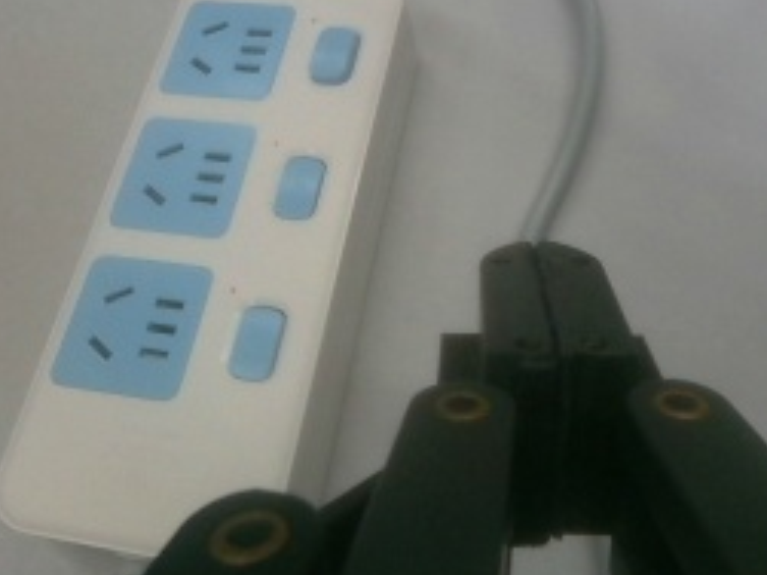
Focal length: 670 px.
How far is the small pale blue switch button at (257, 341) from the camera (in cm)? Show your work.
Actual size ~ 1.8 cm
Endpoints: (248, 381), (266, 307)
Size in the image = sqrt((266 - 248)**2 + (381 - 307)**2) = 76 px
Distance from the camera = focal length * actual size / size in the image = 670 * 1.8 / 76 = 15.9 cm
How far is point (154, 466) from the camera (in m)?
0.151
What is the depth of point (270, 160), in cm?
17.9
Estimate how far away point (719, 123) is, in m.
0.204
